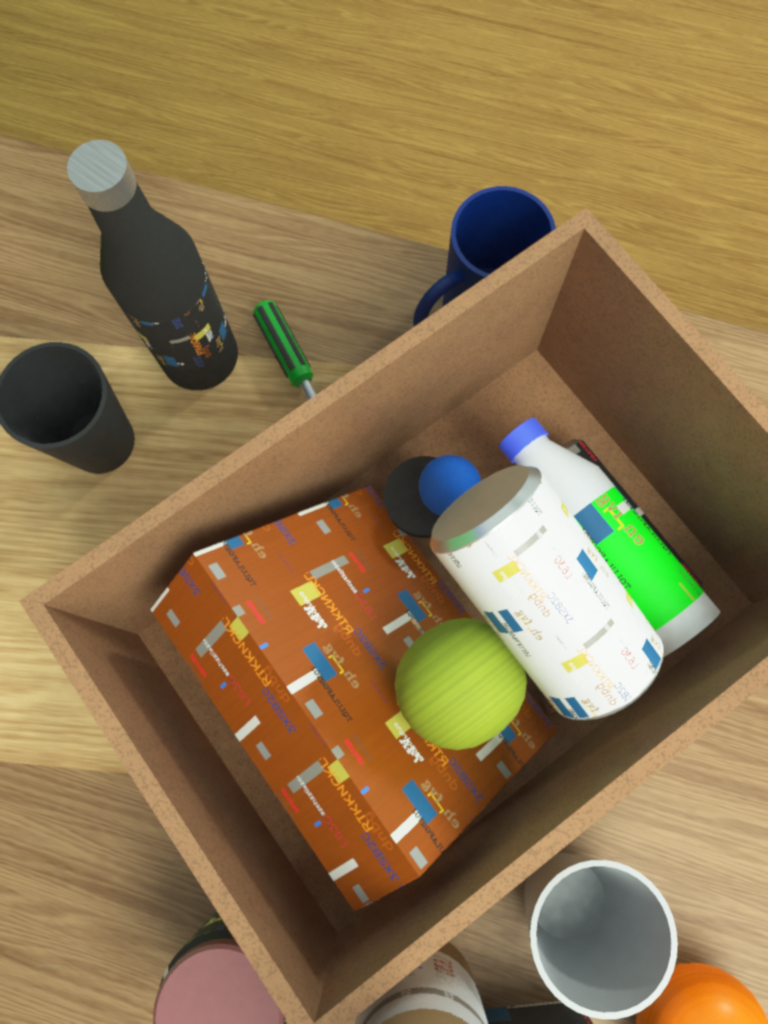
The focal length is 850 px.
The cup near (63, 406) and the bottle near (618, 537): which one is nearer to the camera? Return JSON.
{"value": "bottle"}
Of the spot at pixel (303, 192) and the spot at pixel (660, 511), which has the smaller depth? Return JSON.
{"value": "spot at pixel (660, 511)"}
Quick one: depth of the screwdriver near (284, 346)? Report lengths in m. Return JSON.
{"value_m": 0.635}
Estimate how far from the lens the spot at pixel (422, 617) is. Report lengths in m. Return JSON.
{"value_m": 0.532}
How much farther off is the spot at pixel (407, 201) than the spot at pixel (134, 606)? Report lengths in m. Return JSON.
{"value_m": 1.201}
